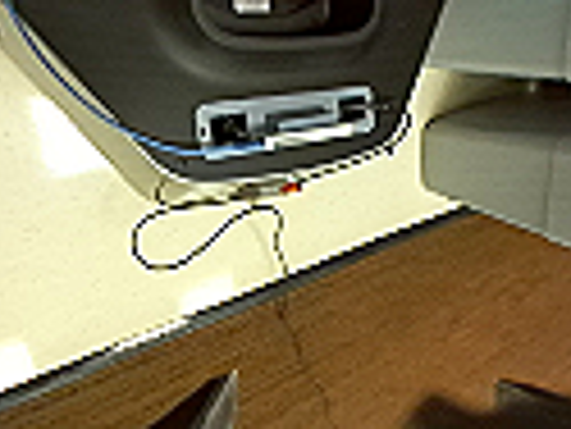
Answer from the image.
Depth-wise, the spot at (363,294) or the spot at (331,203): which comes first?
spot at (331,203)
Depth-wise, the spot at (166,79) or the spot at (481,88): which comes first?
spot at (166,79)
Depth-wise, the spot at (175,162) or the spot at (532,353): which comes first?
spot at (175,162)
What's the depth to the spot at (322,43)? Use centimeters. Leave out the unit.
42.4
Can you measure the spot at (331,203) to the spot at (481,88)? Use centimeters. Leave out the unit.
55.5
